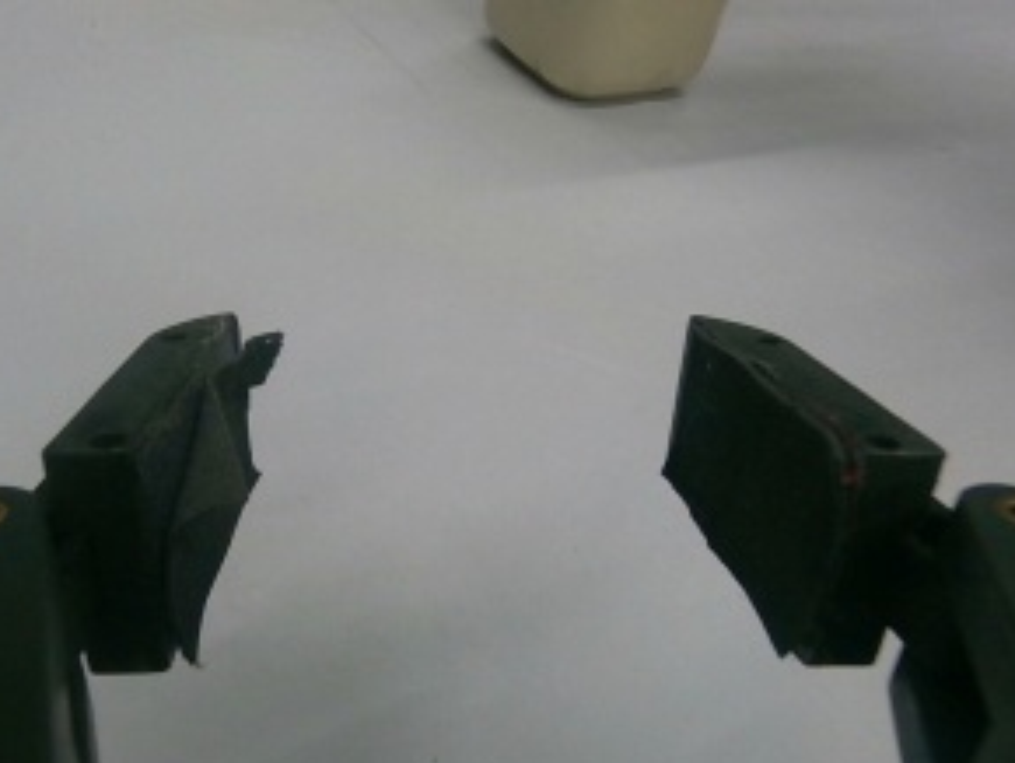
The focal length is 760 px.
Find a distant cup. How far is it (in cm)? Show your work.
Location: (600, 43)
Endpoints: (505, 50), (708, 50)
Span in the image = 708 - 505 = 203 px
Real span: about 8.5 cm
Distance = focal length * real span / span in the image = 760 * 8.5 / 203 = 31.8 cm
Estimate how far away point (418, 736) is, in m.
0.133
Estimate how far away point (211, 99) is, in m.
0.273
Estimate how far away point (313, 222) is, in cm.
23.1
